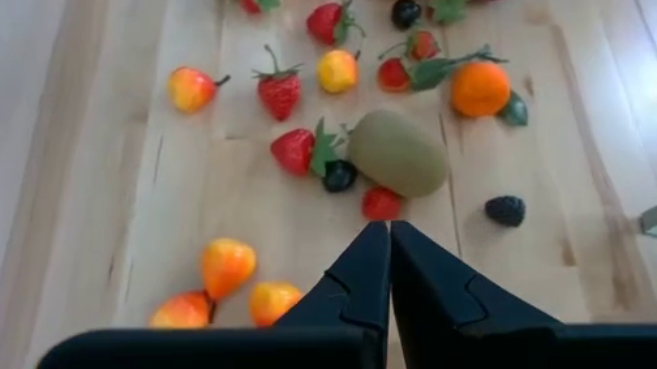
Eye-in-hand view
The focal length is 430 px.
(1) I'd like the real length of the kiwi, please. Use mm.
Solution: 69
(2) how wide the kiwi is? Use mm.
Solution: 46
